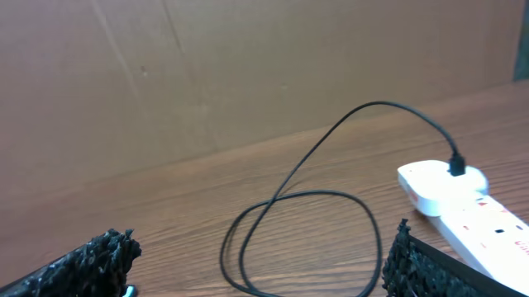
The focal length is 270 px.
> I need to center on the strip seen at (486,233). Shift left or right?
right
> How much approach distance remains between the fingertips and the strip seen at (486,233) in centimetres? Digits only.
12.2
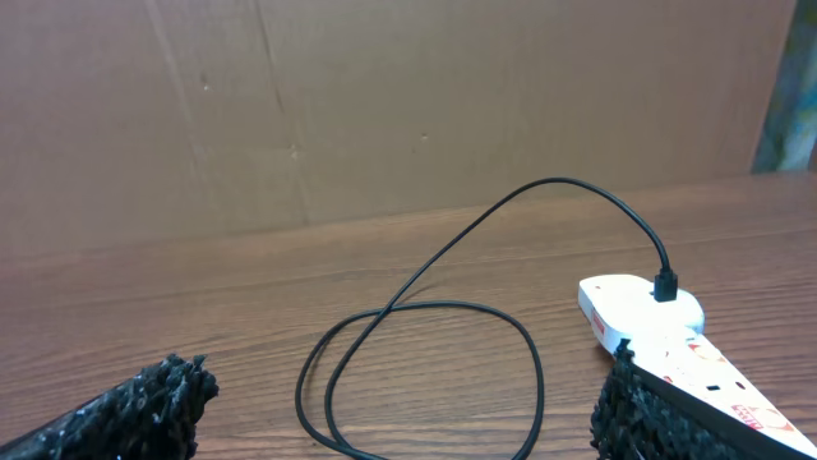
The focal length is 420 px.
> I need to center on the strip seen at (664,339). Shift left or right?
right
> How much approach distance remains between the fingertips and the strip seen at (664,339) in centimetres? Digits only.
15.5
